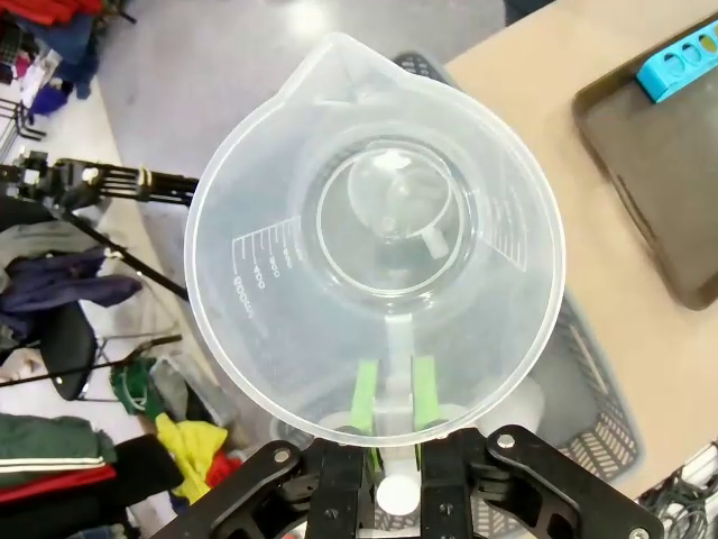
What depth would a depth sensor at the camera report for pixel (479, 18)?
[A] 7.22 metres
[B] 1.30 metres
[C] 2.30 metres
[D] 4.08 metres
[B] 1.30 metres

At what distance from the camera does pixel (211, 85) appear?
[A] 1.12 metres
[B] 3.46 metres
[C] 2.38 metres
[D] 1.64 metres
[D] 1.64 metres

what depth is pixel (187, 51) at
[A] 1.69 metres
[B] 4.12 metres
[C] 2.64 metres
[D] 6.44 metres
[A] 1.69 metres

closest to cam between pixel (581, 407) and pixel (173, 46)?
[A] pixel (581, 407)
[B] pixel (173, 46)
[A] pixel (581, 407)

